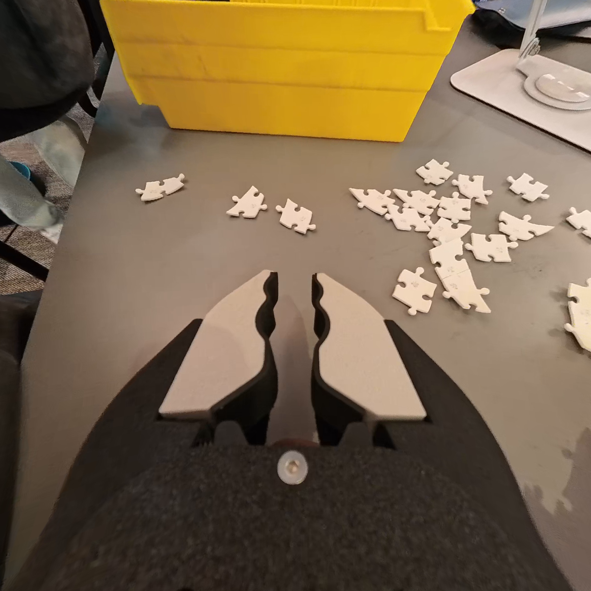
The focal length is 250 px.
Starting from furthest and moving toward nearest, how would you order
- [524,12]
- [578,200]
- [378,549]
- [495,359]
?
[524,12] > [578,200] > [495,359] > [378,549]

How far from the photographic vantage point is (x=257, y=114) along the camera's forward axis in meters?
0.259

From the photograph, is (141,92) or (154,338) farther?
(141,92)

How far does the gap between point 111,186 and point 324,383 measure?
288 mm

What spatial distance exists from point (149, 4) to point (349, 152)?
0.198 metres

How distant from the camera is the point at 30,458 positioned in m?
0.140

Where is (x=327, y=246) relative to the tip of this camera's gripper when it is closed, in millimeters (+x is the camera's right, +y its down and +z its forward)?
(28, -31, 67)

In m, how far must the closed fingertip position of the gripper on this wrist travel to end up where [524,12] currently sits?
0.578

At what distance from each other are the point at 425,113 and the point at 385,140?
8.3 cm

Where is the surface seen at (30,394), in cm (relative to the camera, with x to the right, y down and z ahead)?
(-16.6, 6.2, 15.6)

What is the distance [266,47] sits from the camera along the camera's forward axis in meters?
0.207

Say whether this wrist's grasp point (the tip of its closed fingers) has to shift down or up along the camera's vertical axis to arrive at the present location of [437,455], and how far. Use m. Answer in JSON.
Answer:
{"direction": "down", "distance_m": 0.046}

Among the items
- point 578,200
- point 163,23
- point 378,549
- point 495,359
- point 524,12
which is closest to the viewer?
point 378,549

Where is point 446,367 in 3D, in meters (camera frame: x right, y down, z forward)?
(0.099, 0.048, 0.164)

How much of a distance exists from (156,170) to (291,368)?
24.2 cm

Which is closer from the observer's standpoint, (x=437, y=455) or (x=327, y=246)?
(x=437, y=455)

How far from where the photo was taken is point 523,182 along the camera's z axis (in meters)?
0.240

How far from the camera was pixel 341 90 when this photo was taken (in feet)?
0.757

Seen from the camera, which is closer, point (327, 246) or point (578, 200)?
point (327, 246)

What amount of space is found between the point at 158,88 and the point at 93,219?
5.71 inches

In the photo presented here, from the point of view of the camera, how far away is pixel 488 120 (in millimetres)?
293

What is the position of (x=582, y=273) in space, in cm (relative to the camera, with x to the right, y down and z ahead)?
(22.7, -1.7, 19.6)

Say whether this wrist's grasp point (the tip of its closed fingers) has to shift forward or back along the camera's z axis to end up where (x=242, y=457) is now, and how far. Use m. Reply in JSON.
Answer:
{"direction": "back", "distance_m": 0.093}

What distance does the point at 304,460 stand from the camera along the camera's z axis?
0.051m

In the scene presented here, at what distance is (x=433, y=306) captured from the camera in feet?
0.603

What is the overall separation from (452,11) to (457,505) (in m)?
0.323

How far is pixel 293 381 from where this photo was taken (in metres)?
0.160
